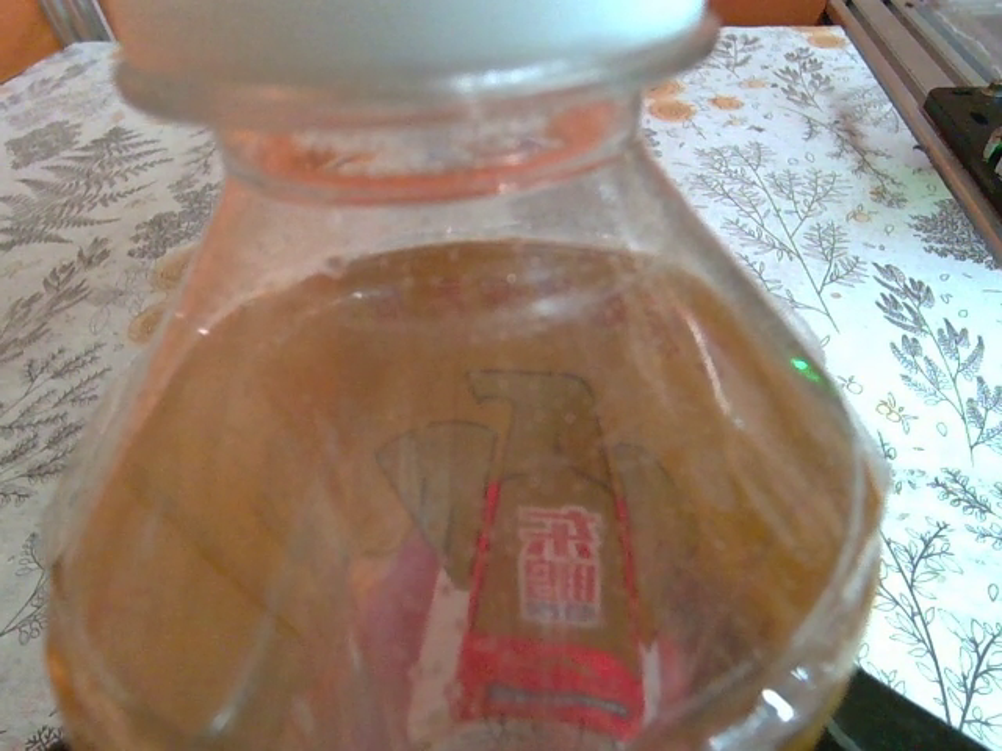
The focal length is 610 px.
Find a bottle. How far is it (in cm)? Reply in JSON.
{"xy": [467, 462], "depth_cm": 21.6}
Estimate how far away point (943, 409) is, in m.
0.22
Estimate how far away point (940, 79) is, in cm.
40.1
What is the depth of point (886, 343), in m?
0.24
